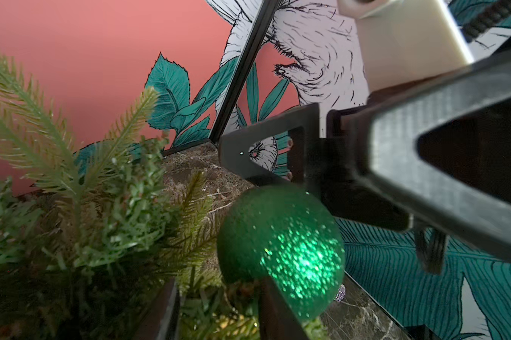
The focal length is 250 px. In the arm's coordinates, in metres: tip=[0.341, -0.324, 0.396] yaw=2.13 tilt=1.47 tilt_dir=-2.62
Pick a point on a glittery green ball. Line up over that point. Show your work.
Glittery green ball: at (280, 238)
Where the gripper would land: (218, 289)
Gap right in the image ≈ 0.017 m
Gap up in the image ≈ 0.010 m
Image right, in the arm's axes = (cos(yaw), sin(yaw)) = (cos(2.13), sin(2.13)) = (-0.531, 0.848)
Image up, in the arm's axes = (-sin(yaw), cos(yaw)) = (-0.848, -0.531)
Move = gap right · image right + gap up · image up = 0.017 · (-0.531, 0.848) + 0.010 · (-0.848, -0.531) = (-0.018, 0.009) m
Target = tip + move = (0.341, -0.324) + (-0.018, 0.009) = (0.323, -0.315) m
Distance to move = √((-0.018)² + 0.009²) = 0.02012 m
Lined up before moving (within 0.02 m)? 0.02012 ≥ 0.02, so no
